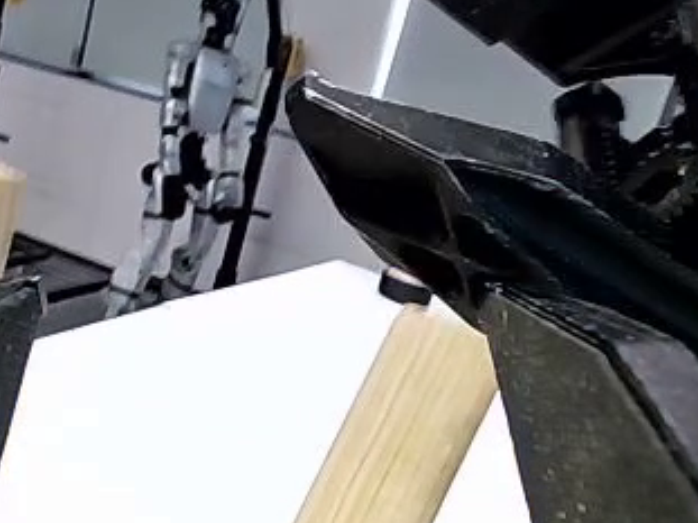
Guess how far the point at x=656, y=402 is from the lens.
6.5 cm
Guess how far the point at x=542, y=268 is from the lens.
10.4 cm
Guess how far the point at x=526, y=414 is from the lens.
8.6 cm
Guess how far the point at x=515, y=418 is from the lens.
8.9 cm
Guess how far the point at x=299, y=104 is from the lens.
10.5 cm
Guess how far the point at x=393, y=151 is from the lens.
9.8 cm
